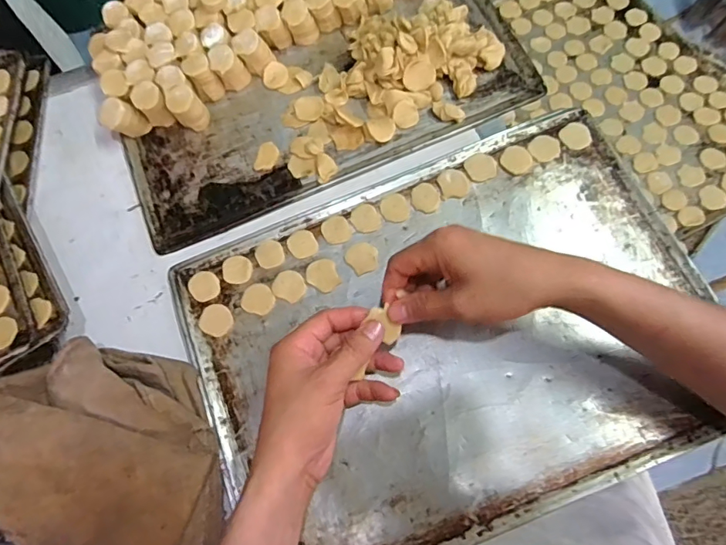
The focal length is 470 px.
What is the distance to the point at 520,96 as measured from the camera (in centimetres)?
51.5

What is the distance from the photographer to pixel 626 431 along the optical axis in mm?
385

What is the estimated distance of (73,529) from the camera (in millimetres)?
380

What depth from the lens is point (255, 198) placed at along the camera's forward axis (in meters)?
0.504

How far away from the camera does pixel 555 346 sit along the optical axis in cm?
41.7

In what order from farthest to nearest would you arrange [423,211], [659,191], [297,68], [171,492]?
[659,191]
[297,68]
[423,211]
[171,492]

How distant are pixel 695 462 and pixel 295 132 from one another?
116.3 centimetres

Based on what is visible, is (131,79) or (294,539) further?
(131,79)

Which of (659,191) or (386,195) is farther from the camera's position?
(659,191)

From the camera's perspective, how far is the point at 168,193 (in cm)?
51.2

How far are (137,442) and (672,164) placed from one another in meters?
0.704

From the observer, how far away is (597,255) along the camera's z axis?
450 mm

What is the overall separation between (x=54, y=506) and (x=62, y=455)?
0.041 m

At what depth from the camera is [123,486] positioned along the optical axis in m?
0.385

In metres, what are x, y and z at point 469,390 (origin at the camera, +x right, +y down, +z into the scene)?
(0.095, 0.106, 0.409)

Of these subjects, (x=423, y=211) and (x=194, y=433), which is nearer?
(x=194, y=433)

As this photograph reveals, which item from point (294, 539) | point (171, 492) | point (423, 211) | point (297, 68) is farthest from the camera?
point (297, 68)

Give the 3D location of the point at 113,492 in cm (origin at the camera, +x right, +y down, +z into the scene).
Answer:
(-21.1, 18.7, 38.5)

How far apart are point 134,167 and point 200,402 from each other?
0.916 feet

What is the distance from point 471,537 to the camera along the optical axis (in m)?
0.360

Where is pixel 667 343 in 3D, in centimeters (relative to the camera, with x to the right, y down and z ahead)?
(21.3, 5.1, 32.3)

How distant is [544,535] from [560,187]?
36.2 cm

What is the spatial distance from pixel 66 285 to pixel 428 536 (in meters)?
0.431
